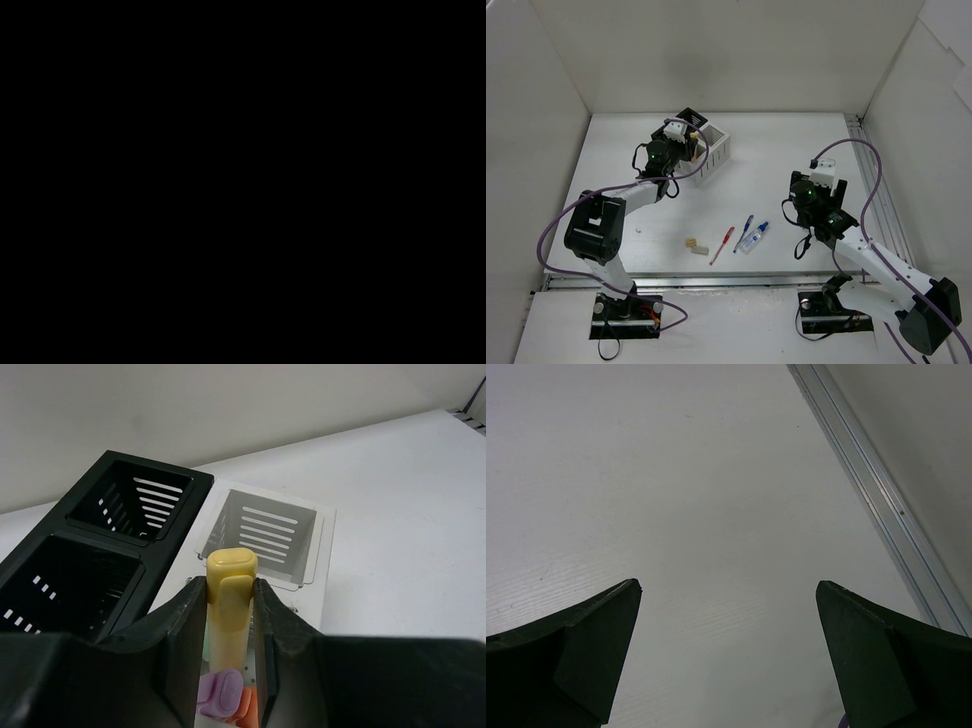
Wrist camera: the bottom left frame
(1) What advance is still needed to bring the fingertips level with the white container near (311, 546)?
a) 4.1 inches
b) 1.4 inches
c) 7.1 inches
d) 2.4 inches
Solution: d
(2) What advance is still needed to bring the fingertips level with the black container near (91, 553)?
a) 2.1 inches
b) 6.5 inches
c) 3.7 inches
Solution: a
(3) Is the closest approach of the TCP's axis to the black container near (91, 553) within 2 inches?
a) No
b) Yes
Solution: a
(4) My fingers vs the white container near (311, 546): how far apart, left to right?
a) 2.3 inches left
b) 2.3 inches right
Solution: b
